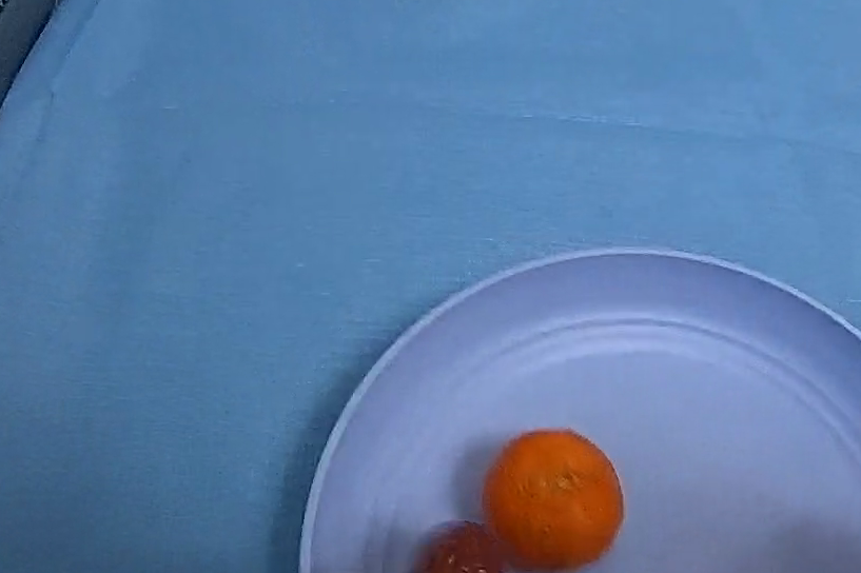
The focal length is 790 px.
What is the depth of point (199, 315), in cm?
24.3
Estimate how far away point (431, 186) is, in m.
0.28
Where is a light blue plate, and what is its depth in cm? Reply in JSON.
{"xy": [778, 459], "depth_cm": 22.3}
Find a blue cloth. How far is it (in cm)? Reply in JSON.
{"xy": [245, 160], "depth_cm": 27.7}
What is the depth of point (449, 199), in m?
0.27
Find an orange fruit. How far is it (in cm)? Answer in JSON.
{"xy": [549, 493], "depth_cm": 19.4}
